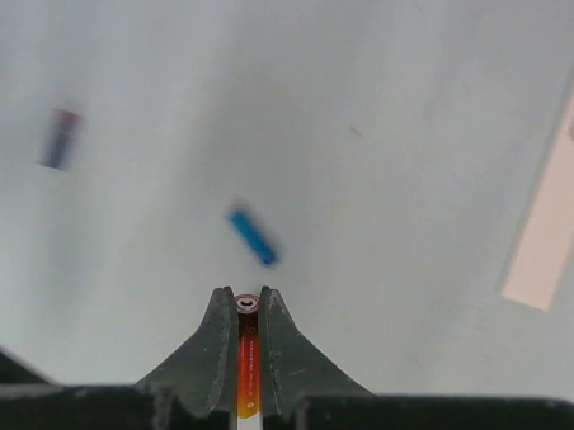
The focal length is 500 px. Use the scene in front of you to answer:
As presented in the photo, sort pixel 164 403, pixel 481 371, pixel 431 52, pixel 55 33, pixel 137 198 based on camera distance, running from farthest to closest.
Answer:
pixel 55 33 → pixel 137 198 → pixel 431 52 → pixel 481 371 → pixel 164 403

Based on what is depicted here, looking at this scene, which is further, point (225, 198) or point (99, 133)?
point (99, 133)

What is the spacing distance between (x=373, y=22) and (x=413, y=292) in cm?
17.6

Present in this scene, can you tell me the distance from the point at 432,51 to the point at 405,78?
2.3 centimetres

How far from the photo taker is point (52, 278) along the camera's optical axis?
1.155 feet

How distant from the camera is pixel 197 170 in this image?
0.342 m

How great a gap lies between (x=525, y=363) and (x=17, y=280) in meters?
0.350

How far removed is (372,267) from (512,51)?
6.17 inches

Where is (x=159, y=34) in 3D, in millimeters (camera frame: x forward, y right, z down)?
(360, -92, -130)

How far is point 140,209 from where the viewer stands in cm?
34.6

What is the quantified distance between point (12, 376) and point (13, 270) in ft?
0.267

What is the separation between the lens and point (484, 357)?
0.297 meters

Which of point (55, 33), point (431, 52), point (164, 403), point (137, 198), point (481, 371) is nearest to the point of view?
point (164, 403)

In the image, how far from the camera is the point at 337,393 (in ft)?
0.248

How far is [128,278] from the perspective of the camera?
342mm

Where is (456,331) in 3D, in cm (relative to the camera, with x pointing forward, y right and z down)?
(30.2, 10.2, 7.1)

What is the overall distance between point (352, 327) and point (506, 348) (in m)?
0.090

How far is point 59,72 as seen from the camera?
0.371 metres

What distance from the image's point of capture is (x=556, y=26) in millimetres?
314

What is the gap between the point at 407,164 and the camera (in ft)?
1.047

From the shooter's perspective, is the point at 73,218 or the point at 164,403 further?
the point at 73,218

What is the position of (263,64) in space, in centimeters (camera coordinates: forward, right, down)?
(34.3, -1.6, -10.2)

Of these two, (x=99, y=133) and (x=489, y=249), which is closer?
(x=489, y=249)
